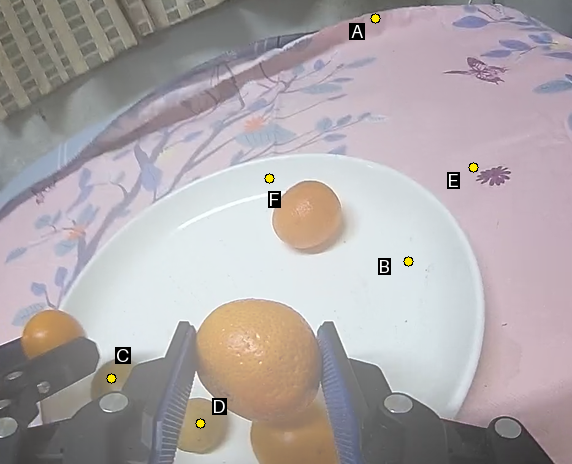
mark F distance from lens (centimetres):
28.0
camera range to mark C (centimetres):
16.3
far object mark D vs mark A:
mark A
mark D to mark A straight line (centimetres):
54.6
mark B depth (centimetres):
20.5
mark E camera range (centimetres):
25.0
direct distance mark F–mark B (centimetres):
12.4
